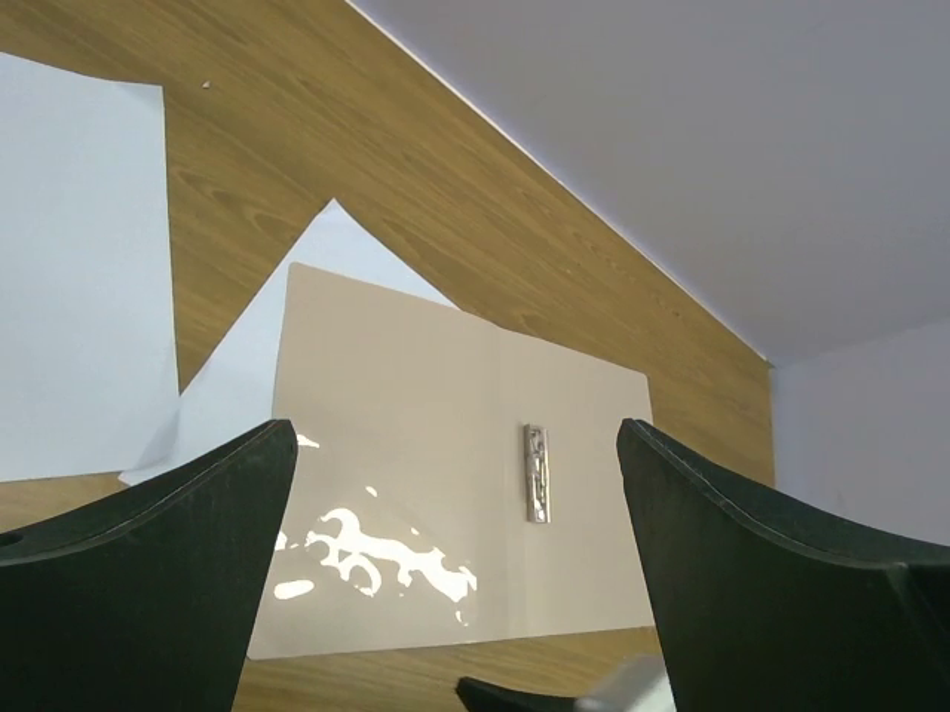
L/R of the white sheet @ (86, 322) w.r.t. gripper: left
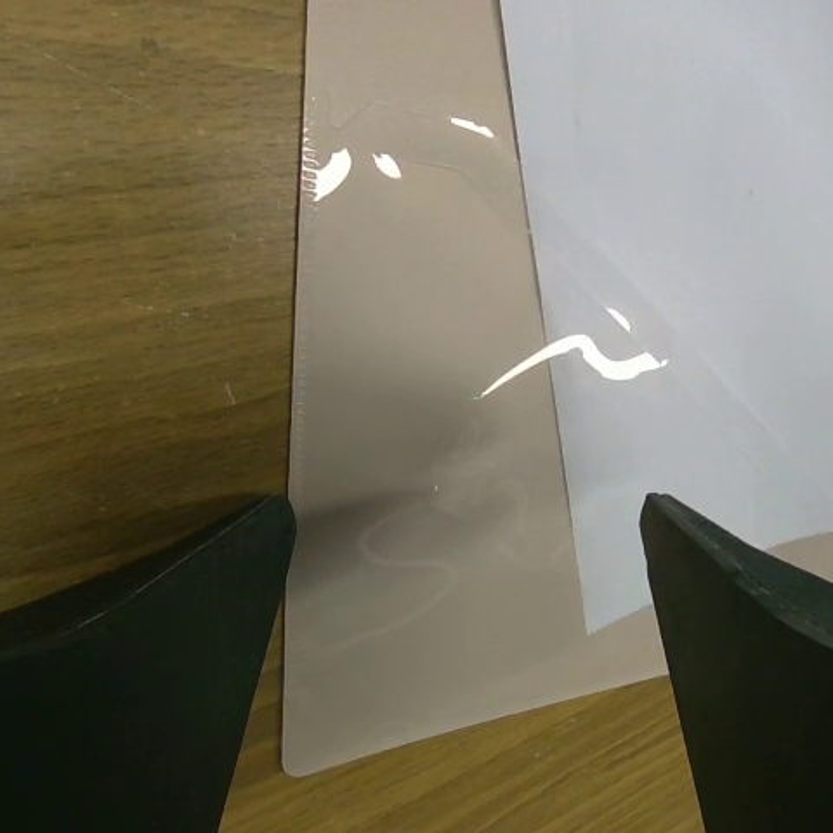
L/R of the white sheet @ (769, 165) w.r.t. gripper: right
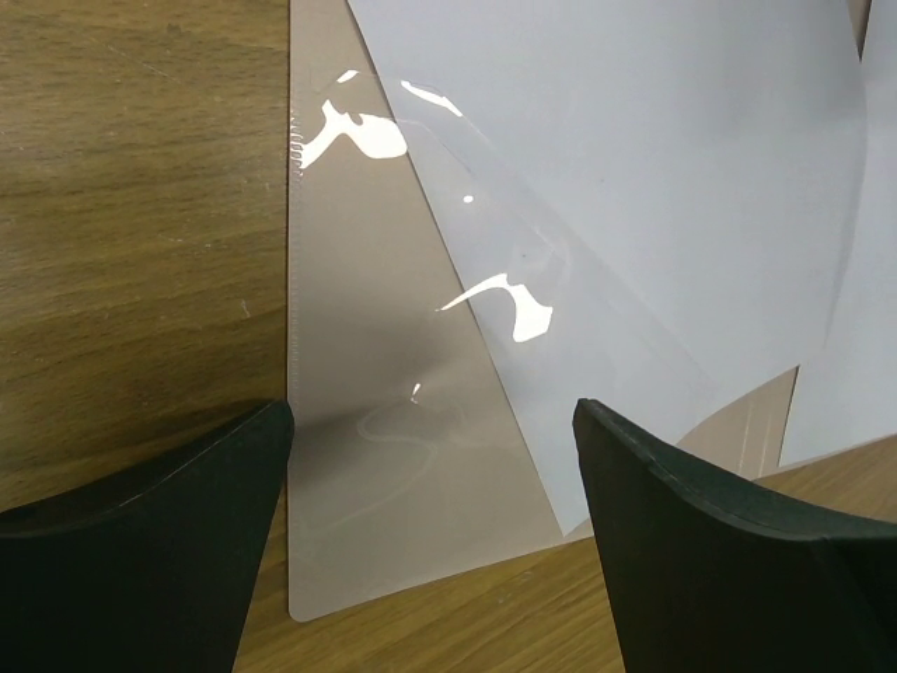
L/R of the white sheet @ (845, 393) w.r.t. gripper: right
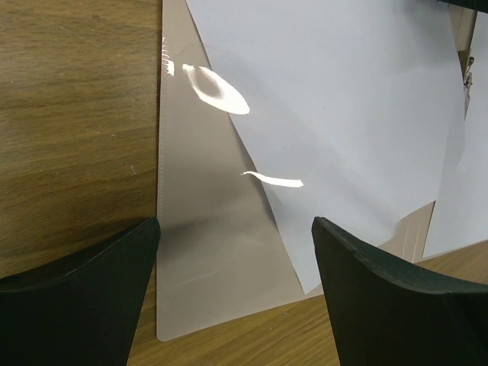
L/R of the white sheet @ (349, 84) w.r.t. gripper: right
